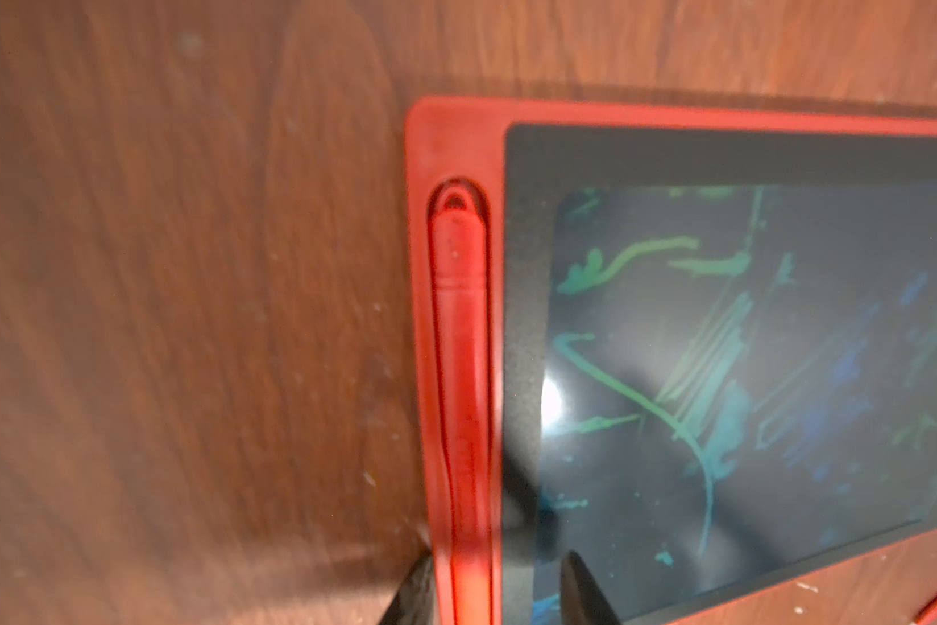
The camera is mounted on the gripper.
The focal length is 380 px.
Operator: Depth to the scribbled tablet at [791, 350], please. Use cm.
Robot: Roughly 9 cm from the viewpoint.
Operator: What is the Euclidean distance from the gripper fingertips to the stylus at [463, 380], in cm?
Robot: My estimate: 5 cm.
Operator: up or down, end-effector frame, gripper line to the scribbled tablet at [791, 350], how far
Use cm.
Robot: Go 4 cm up.
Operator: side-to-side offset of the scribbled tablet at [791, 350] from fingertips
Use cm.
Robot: 7 cm right.
